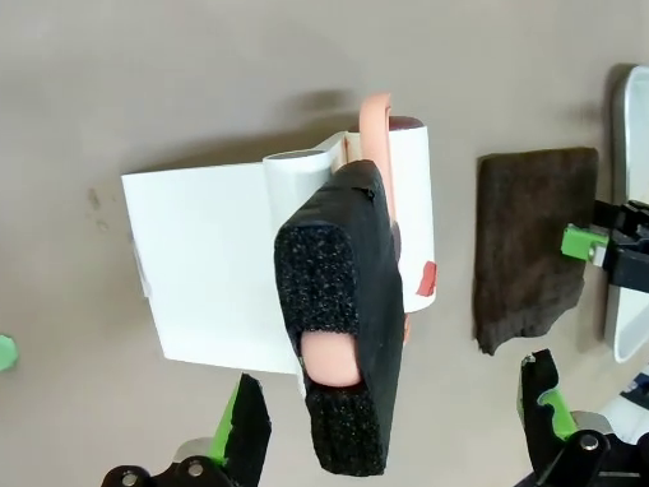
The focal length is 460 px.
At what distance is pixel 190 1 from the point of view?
20.9cm

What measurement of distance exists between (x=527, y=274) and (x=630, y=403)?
25.14 inches

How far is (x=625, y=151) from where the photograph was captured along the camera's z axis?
0.400 meters

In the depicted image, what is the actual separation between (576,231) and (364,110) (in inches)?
9.36

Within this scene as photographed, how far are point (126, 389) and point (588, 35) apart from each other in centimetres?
49.0

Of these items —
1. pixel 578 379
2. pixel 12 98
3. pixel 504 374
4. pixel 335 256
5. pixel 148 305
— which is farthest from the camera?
pixel 578 379

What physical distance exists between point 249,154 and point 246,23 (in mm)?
72

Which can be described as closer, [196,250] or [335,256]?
[335,256]

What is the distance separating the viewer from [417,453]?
1.216ft

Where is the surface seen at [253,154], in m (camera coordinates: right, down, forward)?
(-0.039, -0.048, 0.246)

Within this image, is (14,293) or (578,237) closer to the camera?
(14,293)

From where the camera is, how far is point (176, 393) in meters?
0.254

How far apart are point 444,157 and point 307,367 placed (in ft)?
0.753

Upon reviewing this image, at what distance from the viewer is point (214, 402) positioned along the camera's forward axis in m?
0.268

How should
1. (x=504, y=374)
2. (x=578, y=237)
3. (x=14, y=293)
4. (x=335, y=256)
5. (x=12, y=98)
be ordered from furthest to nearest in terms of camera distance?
(x=504, y=374) > (x=578, y=237) > (x=14, y=293) > (x=12, y=98) > (x=335, y=256)

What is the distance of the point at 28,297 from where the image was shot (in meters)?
0.203

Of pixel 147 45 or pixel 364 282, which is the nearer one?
pixel 364 282

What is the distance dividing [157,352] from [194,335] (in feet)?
0.109

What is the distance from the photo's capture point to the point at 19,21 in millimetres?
170

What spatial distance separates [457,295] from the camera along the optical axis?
1.142 feet

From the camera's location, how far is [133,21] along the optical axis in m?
0.198

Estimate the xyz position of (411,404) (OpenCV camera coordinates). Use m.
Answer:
(0.068, 0.130, 0.351)

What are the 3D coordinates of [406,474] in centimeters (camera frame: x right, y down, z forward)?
(7.0, 20.6, 37.2)
